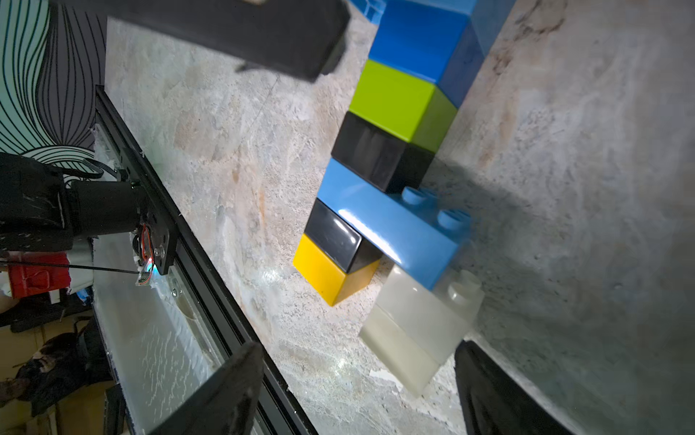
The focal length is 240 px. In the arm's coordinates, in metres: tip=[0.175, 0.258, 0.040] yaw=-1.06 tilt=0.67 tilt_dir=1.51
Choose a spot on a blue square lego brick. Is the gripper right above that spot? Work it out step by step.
Blue square lego brick: pixel (425, 41)
Spot straight below the gripper: (365, 343)
Offset right in the picture ≈ 0.021 m
Offset up in the picture ≈ 0.104 m
Picture right, in the arm's axes = (cos(yaw), sin(yaw)) = (cos(-1.06), sin(-1.06)) = (0.489, -0.872)
Picture up, in the arm's axes = (-sin(yaw), cos(yaw)) = (0.872, 0.489)
Move = offset right * picture right + offset up * picture up = 0.021 * (0.489, -0.872) + 0.104 * (0.872, 0.489) = (0.101, 0.033) m
Goal = tip + move = (0.175, 0.258) + (0.101, 0.033) = (0.276, 0.291) m
Distance to move = sqrt(0.101^2 + 0.033^2) = 0.106 m
Lined up (within 0.02 m)? 0.106 >= 0.02, so no
